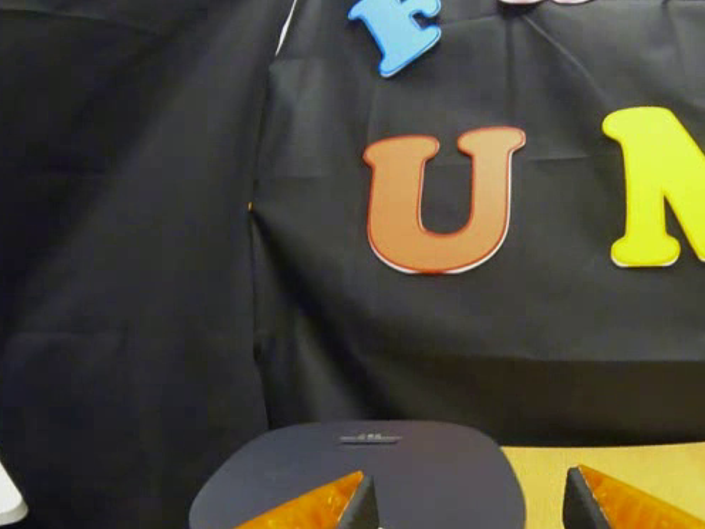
Q1. Camera-to-point [408, 218] range?
A: 78.3 cm B: 323.7 cm C: 159.2 cm D: 658.4 cm
A1. A: 78.3 cm

Q2. Say how far point [680, 360] is from point [677, 448].
A: 17.3 cm B: 47.2 cm C: 28.6 cm D: 77.9 cm
A2. A: 17.3 cm

Q3. Given 80 cm, is point [420, 435] nearer the camera than that?
A: No B: Yes
A3. B: Yes

Q4. Check if point [680, 360] is closer to camera than point [182, 360].
A: Yes B: No
A4. A: Yes

Q5. Looking from the camera, how much further away is point [222, 313] than point [677, 448]?
A: 87.3 cm B: 59.3 cm C: 40.3 cm
A5. C: 40.3 cm

Q6. What's the camera depth reading for point [175, 120]?
A: 87.2 cm B: 179.9 cm
A6. A: 87.2 cm

Q7. Tell me the distance between point [222, 313] and point [420, 435].
A: 66.5 cm B: 46.7 cm C: 32.8 cm
A7. A: 66.5 cm

Q8. Point [175, 120] is how far from point [182, 360]?
A: 118.1 cm B: 55.4 cm
A8. B: 55.4 cm

